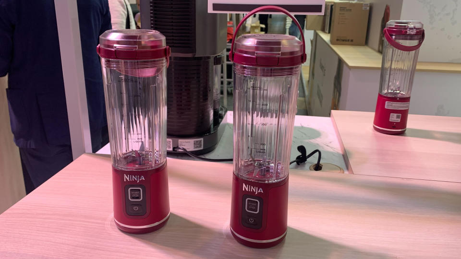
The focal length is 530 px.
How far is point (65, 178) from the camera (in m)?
0.875
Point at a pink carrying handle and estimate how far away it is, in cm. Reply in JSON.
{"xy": [263, 9], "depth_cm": 70.5}
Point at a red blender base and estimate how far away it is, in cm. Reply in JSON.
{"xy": [259, 212], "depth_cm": 69.3}
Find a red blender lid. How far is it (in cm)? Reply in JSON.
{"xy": [132, 45], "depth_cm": 66.3}
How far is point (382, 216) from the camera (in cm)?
79.0
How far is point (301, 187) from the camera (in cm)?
86.9
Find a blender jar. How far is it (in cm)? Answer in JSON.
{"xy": [264, 132], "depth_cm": 74.7}
